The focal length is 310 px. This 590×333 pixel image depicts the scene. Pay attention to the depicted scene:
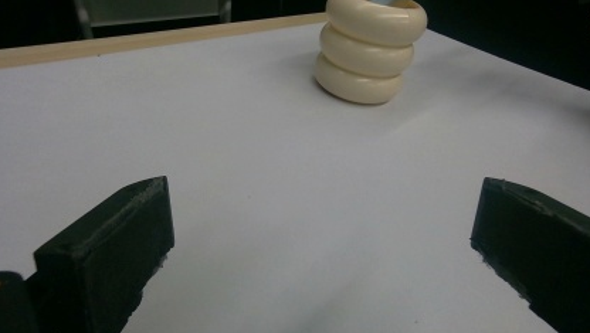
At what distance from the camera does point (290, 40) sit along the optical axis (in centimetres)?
45.1

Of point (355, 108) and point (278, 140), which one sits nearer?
point (278, 140)

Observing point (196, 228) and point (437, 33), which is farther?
point (437, 33)

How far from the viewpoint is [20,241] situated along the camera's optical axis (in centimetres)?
16.1

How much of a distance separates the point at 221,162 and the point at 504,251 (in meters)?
0.193

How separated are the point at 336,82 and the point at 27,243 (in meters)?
0.281

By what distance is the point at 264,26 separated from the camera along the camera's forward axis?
547mm

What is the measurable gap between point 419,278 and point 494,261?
0.121 meters

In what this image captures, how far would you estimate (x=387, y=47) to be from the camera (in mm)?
298

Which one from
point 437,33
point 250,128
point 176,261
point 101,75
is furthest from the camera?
point 437,33

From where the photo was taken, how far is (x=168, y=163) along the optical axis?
0.736ft

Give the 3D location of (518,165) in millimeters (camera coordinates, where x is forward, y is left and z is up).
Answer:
(307, -224, 1)

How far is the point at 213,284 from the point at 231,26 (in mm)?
467

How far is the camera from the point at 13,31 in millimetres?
1112

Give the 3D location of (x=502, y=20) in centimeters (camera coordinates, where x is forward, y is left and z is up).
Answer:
(60.0, -40.8, 28.7)

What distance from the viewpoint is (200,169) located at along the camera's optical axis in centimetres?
22.6

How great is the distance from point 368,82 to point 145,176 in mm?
229

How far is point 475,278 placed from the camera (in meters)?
0.197

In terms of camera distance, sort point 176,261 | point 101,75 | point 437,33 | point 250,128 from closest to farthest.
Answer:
1. point 176,261
2. point 250,128
3. point 101,75
4. point 437,33

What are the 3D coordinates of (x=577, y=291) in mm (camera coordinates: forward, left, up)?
(63, -58, -26)

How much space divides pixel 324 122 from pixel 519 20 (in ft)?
1.795

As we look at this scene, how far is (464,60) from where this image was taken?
0.521 metres

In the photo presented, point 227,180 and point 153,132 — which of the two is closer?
point 227,180
